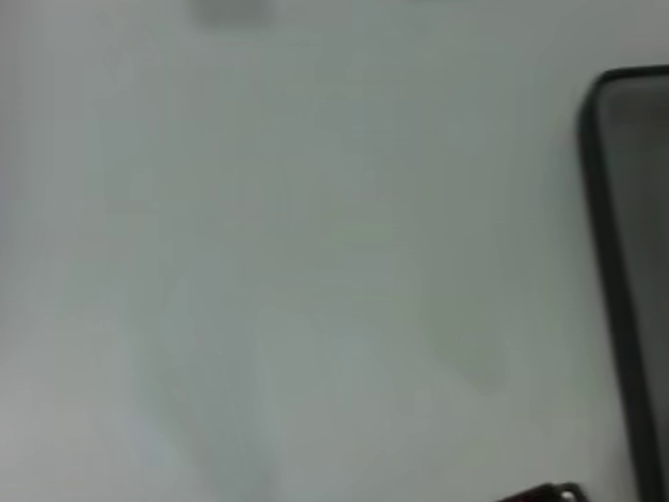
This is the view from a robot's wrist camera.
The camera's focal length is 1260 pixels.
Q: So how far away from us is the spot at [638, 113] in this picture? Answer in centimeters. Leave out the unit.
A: 32.5
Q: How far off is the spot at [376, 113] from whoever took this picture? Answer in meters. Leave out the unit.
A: 0.320
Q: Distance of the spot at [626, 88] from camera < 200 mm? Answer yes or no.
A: No
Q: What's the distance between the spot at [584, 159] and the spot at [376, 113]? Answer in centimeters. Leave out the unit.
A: 5.5
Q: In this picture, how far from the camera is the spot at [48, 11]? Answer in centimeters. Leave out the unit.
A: 32.1
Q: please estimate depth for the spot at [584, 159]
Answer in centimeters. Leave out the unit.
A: 32.3
